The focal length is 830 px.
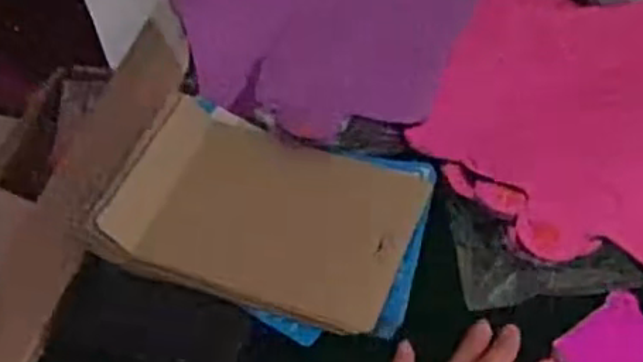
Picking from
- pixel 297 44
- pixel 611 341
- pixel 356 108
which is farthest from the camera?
pixel 297 44

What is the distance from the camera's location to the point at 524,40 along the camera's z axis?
0.611 meters

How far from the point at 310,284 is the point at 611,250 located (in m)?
0.187

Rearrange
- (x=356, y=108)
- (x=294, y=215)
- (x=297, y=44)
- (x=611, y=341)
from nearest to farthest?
(x=611, y=341)
(x=294, y=215)
(x=356, y=108)
(x=297, y=44)

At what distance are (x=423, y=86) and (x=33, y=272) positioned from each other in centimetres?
28.8

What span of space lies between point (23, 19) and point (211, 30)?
17.7 centimetres

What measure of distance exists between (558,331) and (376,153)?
0.167 meters

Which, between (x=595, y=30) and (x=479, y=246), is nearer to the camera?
(x=479, y=246)

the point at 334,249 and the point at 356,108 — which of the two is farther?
the point at 356,108

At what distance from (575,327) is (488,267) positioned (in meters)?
0.063

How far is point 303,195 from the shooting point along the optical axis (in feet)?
1.725

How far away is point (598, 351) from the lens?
1.507 ft

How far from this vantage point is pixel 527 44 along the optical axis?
0.608 metres

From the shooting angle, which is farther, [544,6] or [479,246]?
[544,6]

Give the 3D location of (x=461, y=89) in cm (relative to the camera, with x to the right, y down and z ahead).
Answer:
(10.0, -6.5, 58.4)

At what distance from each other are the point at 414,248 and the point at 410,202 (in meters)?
0.032

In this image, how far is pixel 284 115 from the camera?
57.8 centimetres

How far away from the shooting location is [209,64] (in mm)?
624

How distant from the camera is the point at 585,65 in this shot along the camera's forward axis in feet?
1.932

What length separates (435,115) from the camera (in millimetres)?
570

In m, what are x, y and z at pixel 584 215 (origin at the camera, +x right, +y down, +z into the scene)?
(0.166, 0.022, 0.511)

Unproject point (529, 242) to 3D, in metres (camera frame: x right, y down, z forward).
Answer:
(0.129, 0.038, 0.503)

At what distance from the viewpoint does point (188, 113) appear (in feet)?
1.872
